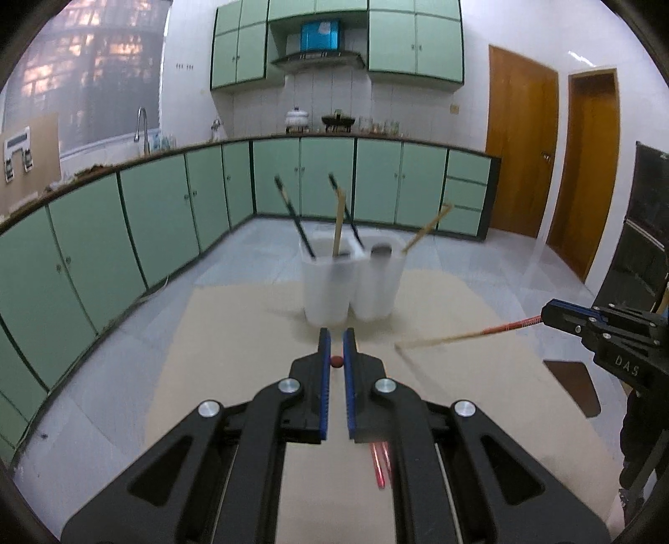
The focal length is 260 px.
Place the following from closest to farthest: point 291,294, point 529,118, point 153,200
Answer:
point 291,294
point 153,200
point 529,118

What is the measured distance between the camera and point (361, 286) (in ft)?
1.21

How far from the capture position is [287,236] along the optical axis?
1998mm

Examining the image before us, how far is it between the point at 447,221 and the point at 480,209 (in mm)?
312

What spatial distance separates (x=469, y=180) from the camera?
176.7 centimetres

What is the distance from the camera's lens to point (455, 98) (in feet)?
6.06

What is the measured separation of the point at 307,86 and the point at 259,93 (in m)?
0.56

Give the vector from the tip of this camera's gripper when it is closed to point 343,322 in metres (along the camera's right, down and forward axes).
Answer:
(0.010, 0.040, 0.266)

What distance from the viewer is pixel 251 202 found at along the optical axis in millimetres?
2247

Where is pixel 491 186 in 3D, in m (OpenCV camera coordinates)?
(1.262, -0.724, 1.732)

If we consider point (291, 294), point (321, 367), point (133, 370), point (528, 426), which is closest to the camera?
point (321, 367)

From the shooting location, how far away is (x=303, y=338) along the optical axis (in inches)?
14.37

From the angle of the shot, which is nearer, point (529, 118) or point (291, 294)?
point (291, 294)

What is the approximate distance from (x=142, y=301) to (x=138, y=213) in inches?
19.87

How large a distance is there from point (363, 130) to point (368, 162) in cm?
30.1

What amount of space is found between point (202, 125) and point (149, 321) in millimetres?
1923

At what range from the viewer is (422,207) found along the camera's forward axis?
198.8 cm

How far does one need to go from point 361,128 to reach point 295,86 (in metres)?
1.00

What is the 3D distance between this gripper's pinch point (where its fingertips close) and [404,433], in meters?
0.08

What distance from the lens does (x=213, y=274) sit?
4.821 ft

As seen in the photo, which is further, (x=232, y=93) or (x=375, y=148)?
(x=232, y=93)

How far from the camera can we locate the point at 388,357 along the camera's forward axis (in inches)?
13.24

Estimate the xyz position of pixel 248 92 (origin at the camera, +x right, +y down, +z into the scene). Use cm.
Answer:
(-98.1, -201.9, 220.3)

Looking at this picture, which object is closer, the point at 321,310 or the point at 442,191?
the point at 321,310

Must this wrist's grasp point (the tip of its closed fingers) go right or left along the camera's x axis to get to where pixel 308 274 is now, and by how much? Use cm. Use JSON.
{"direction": "left", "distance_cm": 3.7}

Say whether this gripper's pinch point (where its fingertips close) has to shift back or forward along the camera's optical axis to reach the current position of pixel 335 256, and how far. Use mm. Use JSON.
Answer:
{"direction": "forward", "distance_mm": 193}

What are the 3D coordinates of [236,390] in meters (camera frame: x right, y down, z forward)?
(-0.124, 0.143, 0.279)
